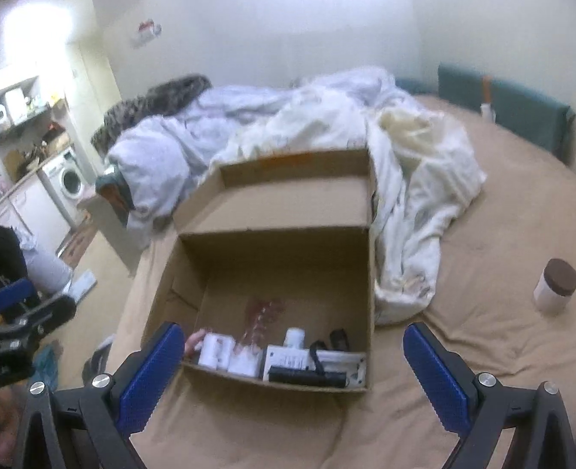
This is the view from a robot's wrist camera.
Point (x=174, y=415): less than 60 centimetres from camera? Format: JSON
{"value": true}
Point (x=274, y=99): less than 50 centimetres from camera? Format: JSON
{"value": false}
Point (x=283, y=47): less than 300 centimetres from camera? Format: JSON
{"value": true}
Point (x=492, y=310): less than 20 centimetres from camera? Format: JSON
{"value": false}
